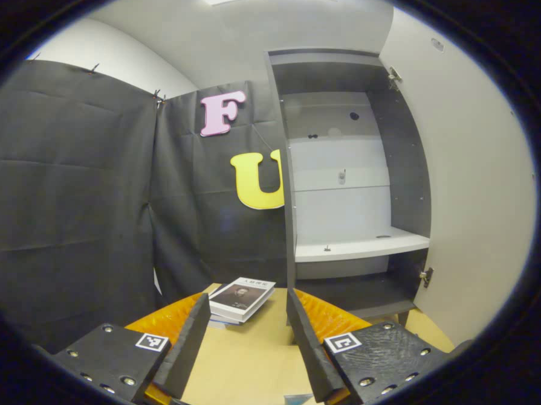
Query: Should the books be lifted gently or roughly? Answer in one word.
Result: Gently
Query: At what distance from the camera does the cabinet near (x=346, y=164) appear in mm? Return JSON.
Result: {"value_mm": 306}
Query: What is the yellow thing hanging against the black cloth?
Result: A letter U
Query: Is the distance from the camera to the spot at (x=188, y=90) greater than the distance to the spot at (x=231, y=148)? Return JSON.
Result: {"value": true}
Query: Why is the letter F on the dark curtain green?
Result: It isn't green; it's pink.
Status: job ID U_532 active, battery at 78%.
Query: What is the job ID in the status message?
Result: It is U_532.
